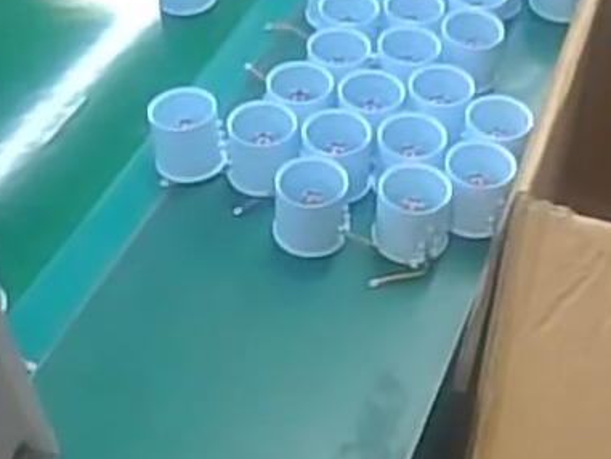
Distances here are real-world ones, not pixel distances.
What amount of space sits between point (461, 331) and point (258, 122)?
8.88 inches

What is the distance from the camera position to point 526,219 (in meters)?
0.568

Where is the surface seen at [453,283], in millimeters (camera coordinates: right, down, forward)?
(106, 39, 760)

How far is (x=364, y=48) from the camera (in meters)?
0.878

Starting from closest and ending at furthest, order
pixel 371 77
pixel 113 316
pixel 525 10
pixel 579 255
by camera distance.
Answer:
1. pixel 579 255
2. pixel 113 316
3. pixel 371 77
4. pixel 525 10

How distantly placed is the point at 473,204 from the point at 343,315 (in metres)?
0.128

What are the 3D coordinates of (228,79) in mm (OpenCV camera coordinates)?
(-69, -135, 959)

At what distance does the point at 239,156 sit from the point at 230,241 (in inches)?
2.86

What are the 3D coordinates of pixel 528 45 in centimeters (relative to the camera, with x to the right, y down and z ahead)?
(21.5, -17.7, 101.2)

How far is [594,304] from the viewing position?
22.12 inches

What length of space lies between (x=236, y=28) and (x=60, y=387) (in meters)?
0.426

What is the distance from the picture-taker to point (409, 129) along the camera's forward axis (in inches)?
31.77

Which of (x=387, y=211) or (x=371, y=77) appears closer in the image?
(x=387, y=211)

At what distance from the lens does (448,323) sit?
2.409 ft

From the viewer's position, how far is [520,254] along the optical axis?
576 mm

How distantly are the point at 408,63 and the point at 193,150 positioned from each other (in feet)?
0.627

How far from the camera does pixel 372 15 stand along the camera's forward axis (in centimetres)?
91.1

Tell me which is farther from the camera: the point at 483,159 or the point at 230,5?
the point at 230,5

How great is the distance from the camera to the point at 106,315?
74.5 cm

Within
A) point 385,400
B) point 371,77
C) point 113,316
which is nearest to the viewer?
point 385,400

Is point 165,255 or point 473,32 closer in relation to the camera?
point 165,255

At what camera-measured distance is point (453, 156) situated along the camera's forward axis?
0.784 m

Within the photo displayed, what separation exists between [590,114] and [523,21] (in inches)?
4.35
